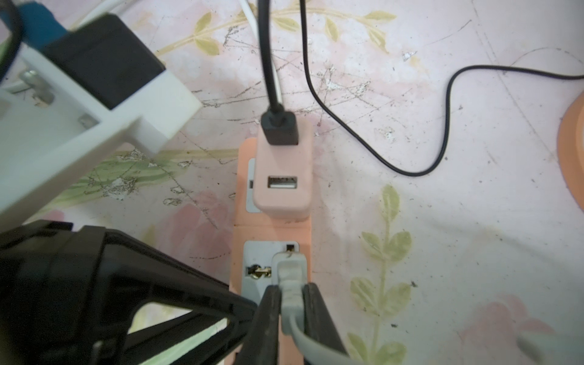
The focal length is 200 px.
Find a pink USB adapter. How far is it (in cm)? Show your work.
Location: (282, 177)
Edges: (255, 166), (312, 169)
Size in the image = sqrt((312 - 255)**2 + (169 - 166)**2) = 57 px
Actual size ~ 2.5 cm
Depth = focal length * actual size / size in the image = 200 * 2.5 / 57 = 8.8 cm
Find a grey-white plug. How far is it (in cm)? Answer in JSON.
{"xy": [289, 274], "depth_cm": 9.8}
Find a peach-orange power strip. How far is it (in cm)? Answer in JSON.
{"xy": [272, 230], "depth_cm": 12.6}
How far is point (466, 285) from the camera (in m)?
0.14
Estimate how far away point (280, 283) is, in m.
0.09
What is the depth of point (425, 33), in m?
0.19
